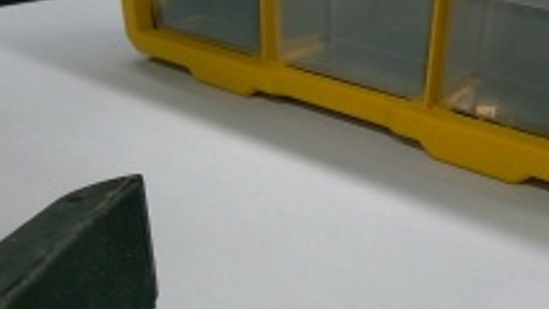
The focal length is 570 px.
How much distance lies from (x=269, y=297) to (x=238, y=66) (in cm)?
20.6

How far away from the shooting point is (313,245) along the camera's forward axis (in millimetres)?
242

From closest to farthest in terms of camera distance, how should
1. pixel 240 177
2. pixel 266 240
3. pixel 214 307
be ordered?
1. pixel 214 307
2. pixel 266 240
3. pixel 240 177

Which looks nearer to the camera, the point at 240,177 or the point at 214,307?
the point at 214,307

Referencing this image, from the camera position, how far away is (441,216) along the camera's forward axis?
0.256 m

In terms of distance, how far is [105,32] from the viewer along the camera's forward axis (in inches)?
21.04

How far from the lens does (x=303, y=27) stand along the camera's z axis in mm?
357

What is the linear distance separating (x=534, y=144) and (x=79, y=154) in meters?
0.240

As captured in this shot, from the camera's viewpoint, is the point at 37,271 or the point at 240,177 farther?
the point at 240,177

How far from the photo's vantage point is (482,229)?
0.244 metres

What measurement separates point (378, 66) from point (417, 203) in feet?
0.325

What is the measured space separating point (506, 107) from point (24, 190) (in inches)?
9.56

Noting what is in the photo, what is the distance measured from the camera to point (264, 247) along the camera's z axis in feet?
0.793

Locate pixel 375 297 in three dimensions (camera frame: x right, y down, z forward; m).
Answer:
(0.039, 0.054, 0.210)

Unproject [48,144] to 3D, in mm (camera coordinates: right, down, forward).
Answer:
(-123, -6, 338)

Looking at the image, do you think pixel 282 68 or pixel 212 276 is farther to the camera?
pixel 282 68

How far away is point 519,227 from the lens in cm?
24.5

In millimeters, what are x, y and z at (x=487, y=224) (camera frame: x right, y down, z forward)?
(98, 32, 248)

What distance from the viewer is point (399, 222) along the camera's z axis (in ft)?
0.831

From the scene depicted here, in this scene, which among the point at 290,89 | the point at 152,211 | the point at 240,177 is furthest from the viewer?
the point at 290,89

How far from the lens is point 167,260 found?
9.36 inches

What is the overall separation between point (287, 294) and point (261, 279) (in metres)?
0.014

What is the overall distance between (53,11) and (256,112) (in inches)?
13.09
